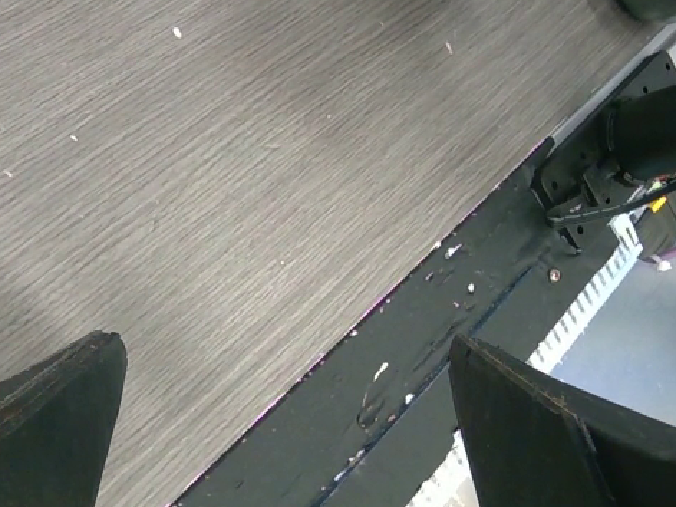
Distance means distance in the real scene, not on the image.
(1) If I drew a straight line from the spot at (108, 197) to the spot at (145, 269), how long would it be?
Solution: About 4.0 centimeters.
(2) What's the depth of the spot at (273, 160) in this frame?
Solution: That's 31.9 centimeters.
(3) Ranking the spot at (145, 269) and the spot at (273, 52) by distance from the camera, which comes out farther?
Solution: The spot at (273, 52), I'd say.
(4) What's the camera's distance to the spot at (477, 39)?
Solution: About 40.4 centimeters from the camera.
(5) Depth check: is the spot at (108, 197) in front of the spot at (309, 252) from the camera's point of view? Yes or no?
Solution: yes
(6) how far away is the spot at (643, 289) from the camera in this shot
Solution: About 47.0 centimeters from the camera.
